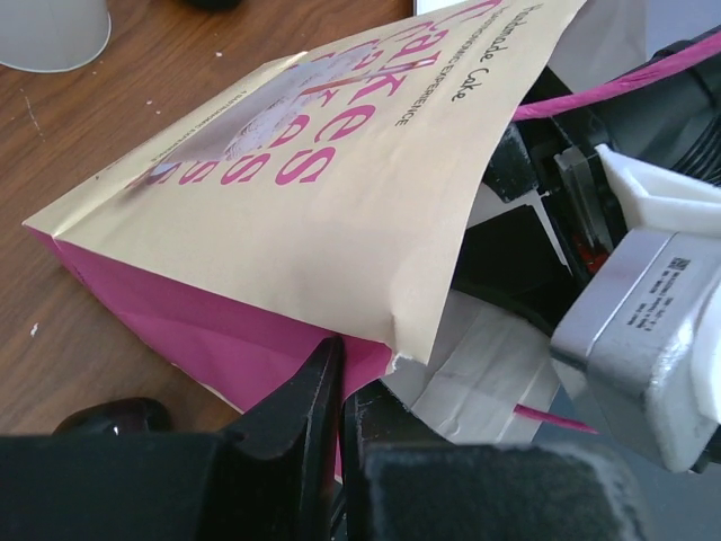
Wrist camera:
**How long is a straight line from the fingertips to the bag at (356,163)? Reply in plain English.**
6.0 cm in a straight line.

